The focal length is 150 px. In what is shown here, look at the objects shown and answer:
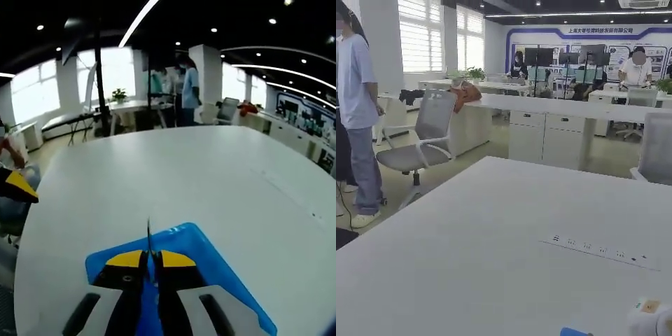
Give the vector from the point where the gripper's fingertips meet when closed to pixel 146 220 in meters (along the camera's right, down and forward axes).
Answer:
(-0.023, 0.013, 0.101)

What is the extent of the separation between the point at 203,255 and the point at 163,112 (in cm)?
219.2

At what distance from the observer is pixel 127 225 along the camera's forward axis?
8.29 inches

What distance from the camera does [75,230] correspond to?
187 millimetres

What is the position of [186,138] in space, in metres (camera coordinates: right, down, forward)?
(0.076, -0.119, 0.587)

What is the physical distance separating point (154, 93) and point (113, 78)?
2636mm

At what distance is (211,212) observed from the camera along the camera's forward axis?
242mm

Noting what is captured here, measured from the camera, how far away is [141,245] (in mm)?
133

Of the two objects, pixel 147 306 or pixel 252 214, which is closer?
pixel 147 306

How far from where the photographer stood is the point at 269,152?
53.5 cm

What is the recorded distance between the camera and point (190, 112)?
2032 mm

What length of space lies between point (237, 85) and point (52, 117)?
6.034 meters

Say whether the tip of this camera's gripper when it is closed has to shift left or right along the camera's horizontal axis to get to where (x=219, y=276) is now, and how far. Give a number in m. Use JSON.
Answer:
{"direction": "right", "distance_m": 0.066}

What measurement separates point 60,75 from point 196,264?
15.193ft

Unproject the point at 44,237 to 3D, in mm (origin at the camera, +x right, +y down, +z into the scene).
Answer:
(-200, 111, 160)

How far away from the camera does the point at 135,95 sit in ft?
12.360

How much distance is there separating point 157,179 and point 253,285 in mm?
274

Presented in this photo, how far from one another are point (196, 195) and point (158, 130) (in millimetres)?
470

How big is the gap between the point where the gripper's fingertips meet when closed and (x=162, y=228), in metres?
0.091

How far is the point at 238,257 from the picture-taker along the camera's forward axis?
0.163 m

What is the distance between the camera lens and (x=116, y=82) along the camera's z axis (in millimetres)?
3380

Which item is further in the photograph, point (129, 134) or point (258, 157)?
point (129, 134)

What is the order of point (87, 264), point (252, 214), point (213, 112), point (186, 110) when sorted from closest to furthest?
point (87, 264)
point (252, 214)
point (186, 110)
point (213, 112)

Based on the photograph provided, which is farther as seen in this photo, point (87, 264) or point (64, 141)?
point (64, 141)

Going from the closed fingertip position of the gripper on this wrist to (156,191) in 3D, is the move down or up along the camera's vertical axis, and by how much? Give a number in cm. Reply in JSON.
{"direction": "up", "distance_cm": 2.5}

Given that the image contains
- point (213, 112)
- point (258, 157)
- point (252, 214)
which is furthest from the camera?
point (213, 112)

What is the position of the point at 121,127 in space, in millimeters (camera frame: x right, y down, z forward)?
(-836, -752, 2561)
